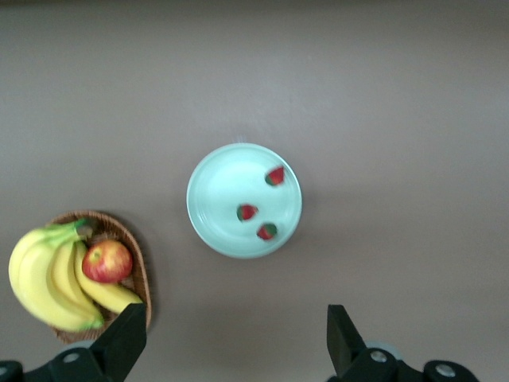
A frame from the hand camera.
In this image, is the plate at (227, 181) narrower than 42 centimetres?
Yes.
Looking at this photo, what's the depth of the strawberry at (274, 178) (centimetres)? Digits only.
53.2
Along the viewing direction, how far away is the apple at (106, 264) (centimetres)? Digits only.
50.8
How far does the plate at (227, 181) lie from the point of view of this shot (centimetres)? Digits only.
54.4
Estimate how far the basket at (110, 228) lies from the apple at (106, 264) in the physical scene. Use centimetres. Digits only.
7.1
